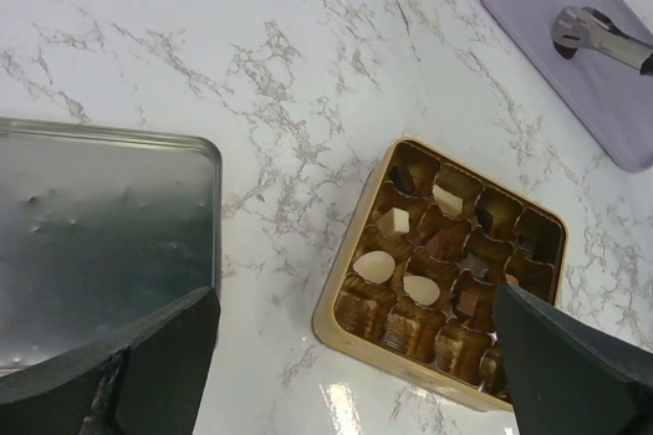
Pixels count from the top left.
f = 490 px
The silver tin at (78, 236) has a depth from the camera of 356 mm.
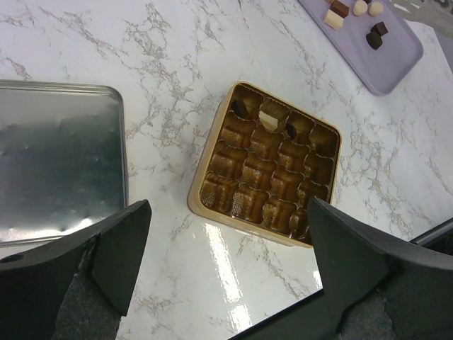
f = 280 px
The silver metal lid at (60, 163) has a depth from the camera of 322 mm.
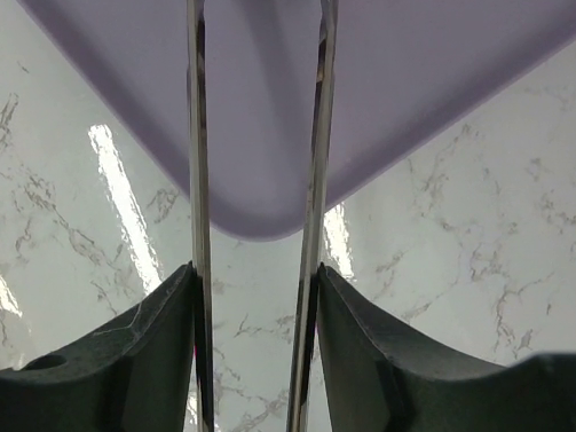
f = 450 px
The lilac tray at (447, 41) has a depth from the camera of 193 mm.
